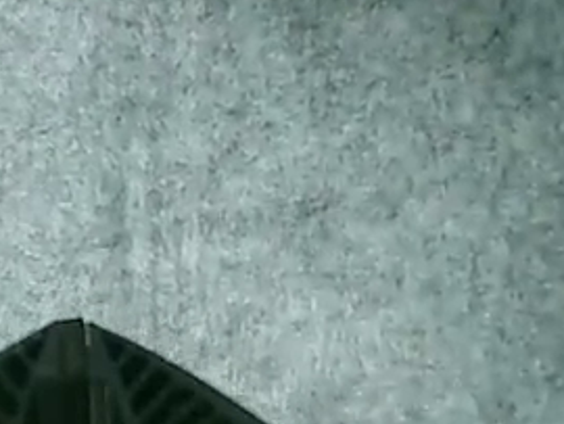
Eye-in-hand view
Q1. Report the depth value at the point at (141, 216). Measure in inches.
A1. 8.2 inches

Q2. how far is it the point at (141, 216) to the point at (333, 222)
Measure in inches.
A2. 1.7 inches

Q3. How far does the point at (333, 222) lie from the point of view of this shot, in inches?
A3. 8.4 inches

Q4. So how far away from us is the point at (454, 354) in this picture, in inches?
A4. 8.8 inches

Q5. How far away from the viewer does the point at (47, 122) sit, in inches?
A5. 7.9 inches

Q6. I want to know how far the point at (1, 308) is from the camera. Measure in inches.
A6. 8.3 inches

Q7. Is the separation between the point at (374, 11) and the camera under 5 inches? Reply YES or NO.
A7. NO

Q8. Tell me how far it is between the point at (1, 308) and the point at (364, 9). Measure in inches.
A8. 4.1 inches

